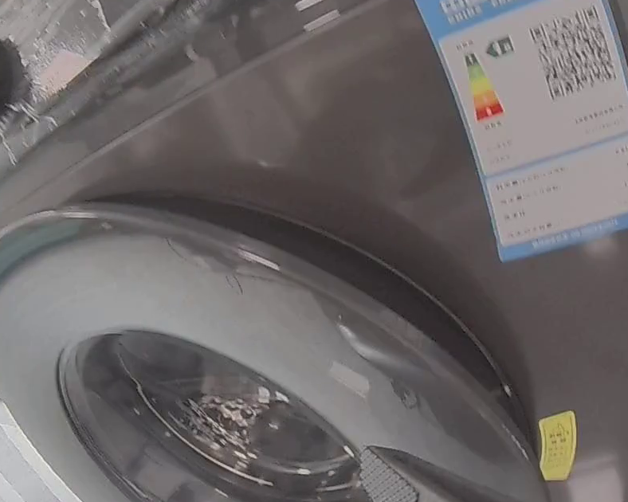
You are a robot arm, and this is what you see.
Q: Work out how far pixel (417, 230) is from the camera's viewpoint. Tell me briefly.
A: Approximately 181 mm.
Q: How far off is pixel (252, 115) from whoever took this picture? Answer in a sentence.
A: The depth is 172 mm.
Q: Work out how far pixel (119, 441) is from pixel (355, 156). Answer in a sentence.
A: I'd say 376 mm.
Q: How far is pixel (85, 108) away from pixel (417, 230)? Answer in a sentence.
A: It comes to 169 mm.
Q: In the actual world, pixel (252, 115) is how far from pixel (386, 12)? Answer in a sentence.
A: I'd say 67 mm.
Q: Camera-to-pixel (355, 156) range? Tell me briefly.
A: Maybe 172 mm.
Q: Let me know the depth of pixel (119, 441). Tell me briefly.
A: Maybe 374 mm.
